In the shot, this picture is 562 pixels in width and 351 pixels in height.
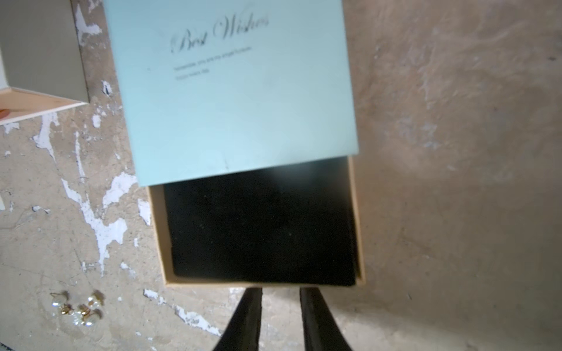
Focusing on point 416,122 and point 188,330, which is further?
point 188,330

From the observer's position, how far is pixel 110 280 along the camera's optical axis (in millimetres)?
143

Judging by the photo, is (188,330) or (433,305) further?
(188,330)

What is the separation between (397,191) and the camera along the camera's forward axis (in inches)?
3.92

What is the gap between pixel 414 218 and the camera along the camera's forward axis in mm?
99

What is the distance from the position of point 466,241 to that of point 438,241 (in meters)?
0.01

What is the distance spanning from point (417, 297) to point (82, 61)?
0.24 meters

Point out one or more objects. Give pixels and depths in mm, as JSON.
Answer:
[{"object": "mint sleeve", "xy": [231, 91], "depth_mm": 74}]

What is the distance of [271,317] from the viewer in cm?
12.0

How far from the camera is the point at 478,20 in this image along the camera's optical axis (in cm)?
8.6

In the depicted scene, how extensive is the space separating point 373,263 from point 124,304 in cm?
17.2

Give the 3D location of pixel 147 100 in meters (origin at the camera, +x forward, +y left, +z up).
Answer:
(0.082, 0.055, 0.029)

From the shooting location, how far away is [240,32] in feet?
0.23

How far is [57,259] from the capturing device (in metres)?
0.15

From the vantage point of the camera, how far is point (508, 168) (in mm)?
90

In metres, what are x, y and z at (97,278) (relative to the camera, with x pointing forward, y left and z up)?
(0.145, 0.134, -0.071)

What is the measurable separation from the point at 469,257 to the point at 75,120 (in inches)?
9.70

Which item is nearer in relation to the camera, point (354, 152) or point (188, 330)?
point (354, 152)
